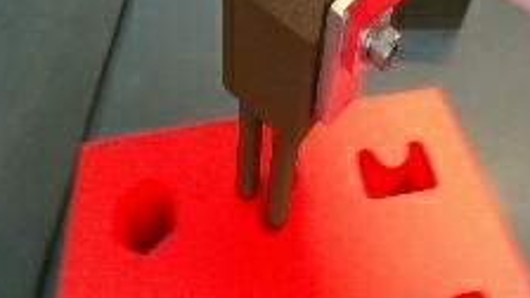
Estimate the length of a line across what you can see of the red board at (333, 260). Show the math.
Physical span ≈ 23.3 cm
Edges: (65, 260), (521, 260)
Span in the image = 521 - 65 = 456 px
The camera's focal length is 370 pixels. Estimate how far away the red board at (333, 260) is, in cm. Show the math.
Depth = focal length · physical span / span in the image = 370 · 23.3 / 456 = 18.9 cm
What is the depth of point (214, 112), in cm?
30.3
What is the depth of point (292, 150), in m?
0.16
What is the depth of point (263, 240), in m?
0.19
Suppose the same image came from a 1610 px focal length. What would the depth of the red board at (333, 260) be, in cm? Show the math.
Depth = focal length · physical span / span in the image = 1610 · 23.3 / 456 = 82.3 cm
